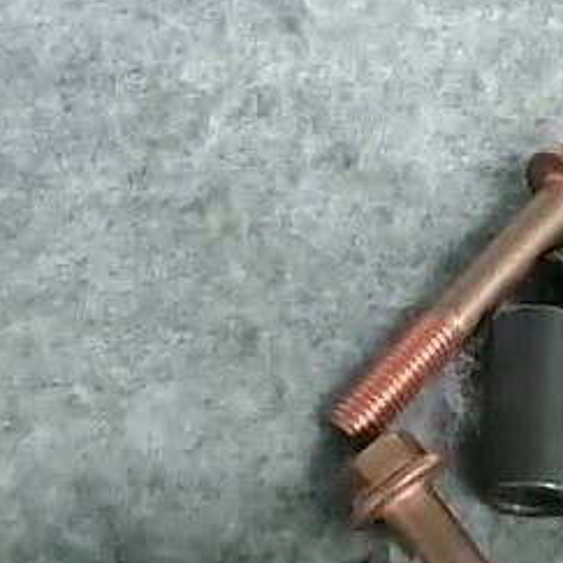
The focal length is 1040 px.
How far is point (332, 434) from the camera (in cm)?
17.9
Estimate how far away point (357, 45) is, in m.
0.215
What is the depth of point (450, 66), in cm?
21.5
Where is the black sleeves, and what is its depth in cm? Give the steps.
Location: (534, 408)
Edges: (525, 515), (532, 305)
Span in the image = √((532 - 525)² + (515 - 305)²) = 210 px
True span ≈ 3.6 cm
Depth = focal length × true span / span in the image = 1040 × 3.6 / 210 = 17.8 cm
